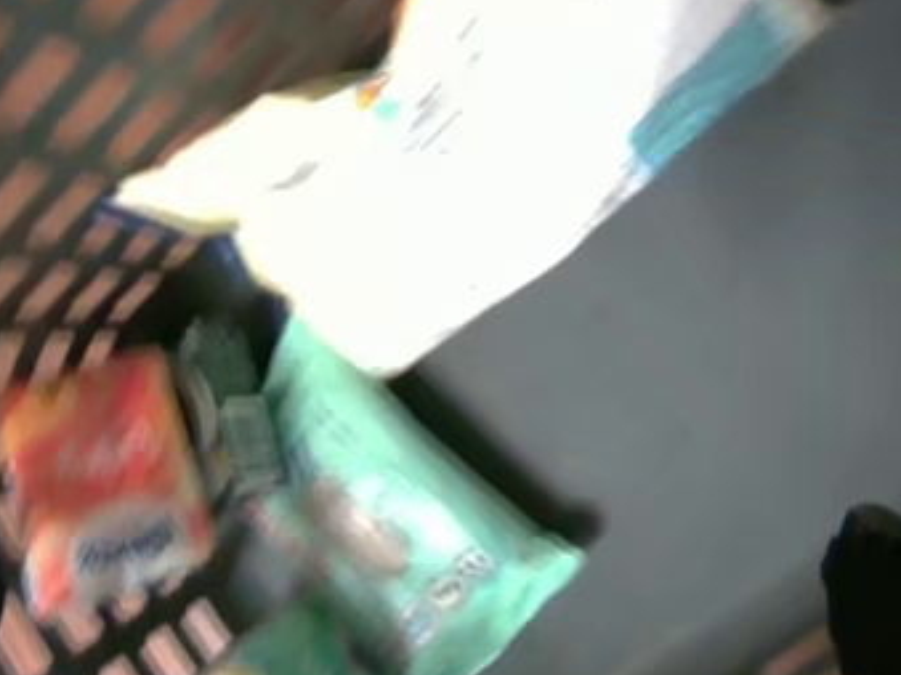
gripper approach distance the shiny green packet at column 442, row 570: 0.138 meters.
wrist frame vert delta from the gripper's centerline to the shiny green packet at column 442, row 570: 0.147 meters down.
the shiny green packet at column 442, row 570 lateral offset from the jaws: 0.012 meters to the right.
